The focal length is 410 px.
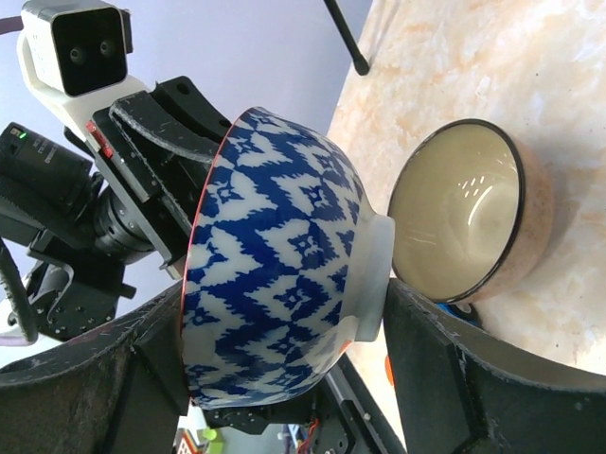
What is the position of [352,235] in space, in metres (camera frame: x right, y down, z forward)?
(0.016, 0.003, 0.128)

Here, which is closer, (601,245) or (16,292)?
(16,292)

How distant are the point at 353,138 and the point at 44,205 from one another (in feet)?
1.33

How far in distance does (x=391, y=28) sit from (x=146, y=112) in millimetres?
430

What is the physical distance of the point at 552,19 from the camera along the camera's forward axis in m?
0.31

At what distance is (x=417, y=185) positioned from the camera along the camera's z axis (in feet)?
1.11

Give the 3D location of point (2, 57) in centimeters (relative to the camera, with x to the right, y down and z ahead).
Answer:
(-39.8, -22.5, 53.5)

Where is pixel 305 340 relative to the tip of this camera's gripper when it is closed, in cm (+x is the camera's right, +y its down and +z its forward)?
(0.5, 1.2, -2.8)

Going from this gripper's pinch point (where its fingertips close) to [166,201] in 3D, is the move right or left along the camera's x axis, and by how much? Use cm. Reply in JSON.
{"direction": "left", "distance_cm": 6.9}

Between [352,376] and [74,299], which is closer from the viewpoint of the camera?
[74,299]

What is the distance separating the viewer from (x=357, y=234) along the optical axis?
5.12 inches

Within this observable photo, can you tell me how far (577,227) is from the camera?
264mm

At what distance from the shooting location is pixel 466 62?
391mm

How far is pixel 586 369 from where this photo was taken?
9.54 inches

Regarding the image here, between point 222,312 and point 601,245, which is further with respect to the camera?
point 601,245

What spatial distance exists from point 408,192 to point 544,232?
0.11 meters

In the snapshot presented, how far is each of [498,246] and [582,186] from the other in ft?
0.24

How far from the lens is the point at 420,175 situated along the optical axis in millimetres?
334

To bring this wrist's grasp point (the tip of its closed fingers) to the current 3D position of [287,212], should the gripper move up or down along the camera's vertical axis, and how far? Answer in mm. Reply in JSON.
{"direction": "up", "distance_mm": 26}

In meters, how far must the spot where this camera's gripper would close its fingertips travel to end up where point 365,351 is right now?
0.33

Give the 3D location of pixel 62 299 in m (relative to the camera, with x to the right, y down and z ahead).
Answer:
(-0.173, 0.052, 0.291)

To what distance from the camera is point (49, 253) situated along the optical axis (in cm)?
27.8

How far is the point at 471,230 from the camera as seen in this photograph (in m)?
0.34

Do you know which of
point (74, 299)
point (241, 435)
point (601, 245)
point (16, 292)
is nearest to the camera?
point (16, 292)

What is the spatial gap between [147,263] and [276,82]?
0.37m

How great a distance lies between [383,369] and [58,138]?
1.784 feet

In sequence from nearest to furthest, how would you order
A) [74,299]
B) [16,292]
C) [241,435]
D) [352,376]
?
1. [16,292]
2. [74,299]
3. [352,376]
4. [241,435]
